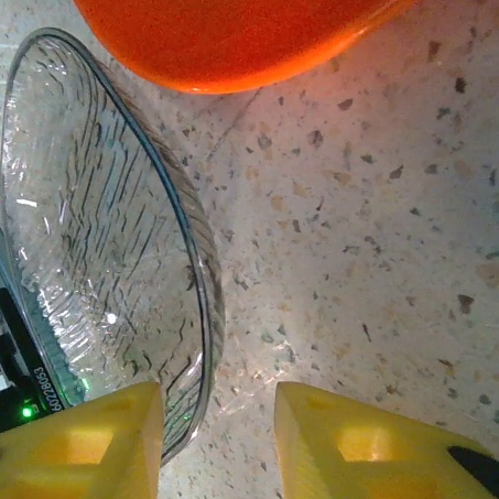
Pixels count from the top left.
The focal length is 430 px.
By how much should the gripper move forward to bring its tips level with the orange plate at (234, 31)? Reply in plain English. The gripper's remaining advance to be level with the orange plate at (234, 31) is 2.1 cm.
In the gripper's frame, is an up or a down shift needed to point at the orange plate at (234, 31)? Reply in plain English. In the end effector's frame, the vertical direction toward the orange plate at (234, 31) is up.
